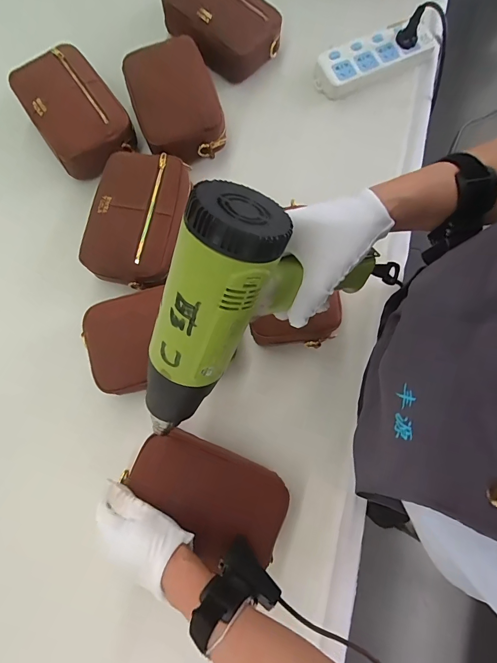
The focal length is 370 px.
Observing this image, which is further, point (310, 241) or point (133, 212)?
point (133, 212)

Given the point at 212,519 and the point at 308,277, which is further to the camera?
the point at 212,519

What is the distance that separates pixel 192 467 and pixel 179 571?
0.105m

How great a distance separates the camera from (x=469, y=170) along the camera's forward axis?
0.310 meters

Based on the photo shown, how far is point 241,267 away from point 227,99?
20.31 inches

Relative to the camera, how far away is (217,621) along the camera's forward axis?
12.57 inches

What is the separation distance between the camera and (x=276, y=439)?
0.511 m

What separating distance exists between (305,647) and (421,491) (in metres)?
0.208

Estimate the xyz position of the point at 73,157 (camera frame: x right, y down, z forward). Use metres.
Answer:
(-0.254, -0.252, 0.530)

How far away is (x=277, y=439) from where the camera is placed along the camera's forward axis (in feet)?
1.676

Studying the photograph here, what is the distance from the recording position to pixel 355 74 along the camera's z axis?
59.1 centimetres

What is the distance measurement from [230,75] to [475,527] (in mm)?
683

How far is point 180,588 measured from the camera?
1.158 ft

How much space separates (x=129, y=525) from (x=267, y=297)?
298 millimetres

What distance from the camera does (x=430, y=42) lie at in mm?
619

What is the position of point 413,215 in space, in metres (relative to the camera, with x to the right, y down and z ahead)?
(0.143, -0.101, 0.317)

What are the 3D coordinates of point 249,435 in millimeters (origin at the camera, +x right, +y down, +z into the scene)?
(1, 145, 509)

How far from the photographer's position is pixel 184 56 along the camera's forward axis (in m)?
0.545

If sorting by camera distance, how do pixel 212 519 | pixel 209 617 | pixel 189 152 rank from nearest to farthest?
pixel 209 617 → pixel 212 519 → pixel 189 152

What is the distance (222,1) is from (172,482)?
69.6cm

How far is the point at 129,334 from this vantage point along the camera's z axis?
481 millimetres

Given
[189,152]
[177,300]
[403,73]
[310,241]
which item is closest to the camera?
[177,300]

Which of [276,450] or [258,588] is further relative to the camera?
[276,450]
